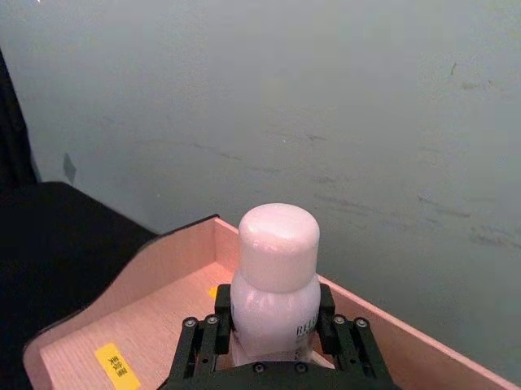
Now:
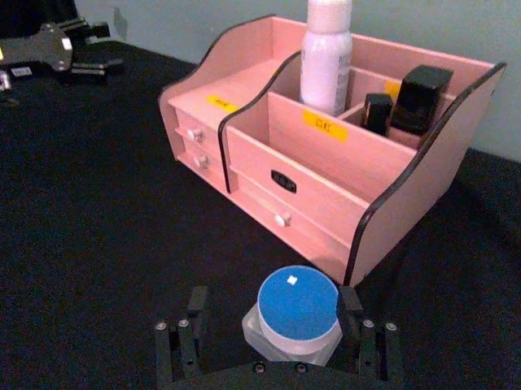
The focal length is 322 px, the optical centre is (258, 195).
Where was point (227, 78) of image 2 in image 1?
[146, 300]
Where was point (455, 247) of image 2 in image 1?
out of view
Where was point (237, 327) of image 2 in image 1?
out of view
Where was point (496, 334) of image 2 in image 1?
out of view
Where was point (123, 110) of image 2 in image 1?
[21, 300]
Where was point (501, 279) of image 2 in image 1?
out of view
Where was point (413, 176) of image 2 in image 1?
out of view
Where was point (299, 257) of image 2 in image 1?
out of view
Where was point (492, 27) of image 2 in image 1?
[494, 273]
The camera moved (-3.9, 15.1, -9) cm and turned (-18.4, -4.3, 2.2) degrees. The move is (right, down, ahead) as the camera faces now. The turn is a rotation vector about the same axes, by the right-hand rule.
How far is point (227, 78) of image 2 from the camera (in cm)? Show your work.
Same point in image 1: (146, 300)
Lens distortion: small
Without the rotation = (146, 300) rotated by (18.4, 4.3, -2.2) degrees = (179, 195)
Shift in y = 195 - 78 = 117 px
Pixels from centre = 195 - 195 = 0 px
Depth = (focal length × move down - pixels from centre × move ahead) / shift = (322 × 15.1 - 0 × (-9)) / 117 = (4862.2 - 0) / 117 = 4862.2 / 117 = 41.6 cm
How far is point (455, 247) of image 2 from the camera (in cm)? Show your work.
Same point in image 1: out of view, so can't triangulate
Depth ≈ 29.3 cm
